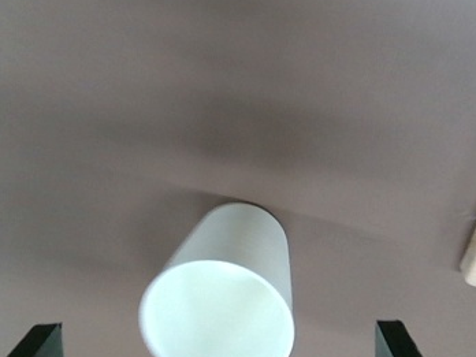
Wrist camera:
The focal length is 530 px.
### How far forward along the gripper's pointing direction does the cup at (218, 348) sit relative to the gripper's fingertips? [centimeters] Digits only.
10.9

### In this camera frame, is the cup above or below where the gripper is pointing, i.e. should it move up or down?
down

